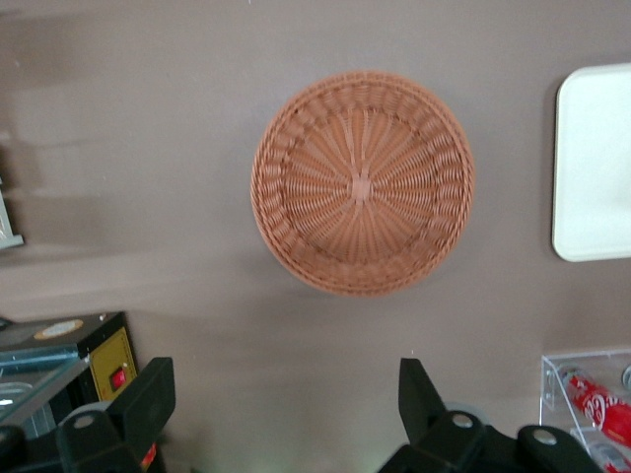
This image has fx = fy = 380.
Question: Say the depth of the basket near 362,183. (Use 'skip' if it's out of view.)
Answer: 21.4 in

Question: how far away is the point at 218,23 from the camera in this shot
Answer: 20.2 in

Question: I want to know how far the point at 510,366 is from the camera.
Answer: 23.8 in

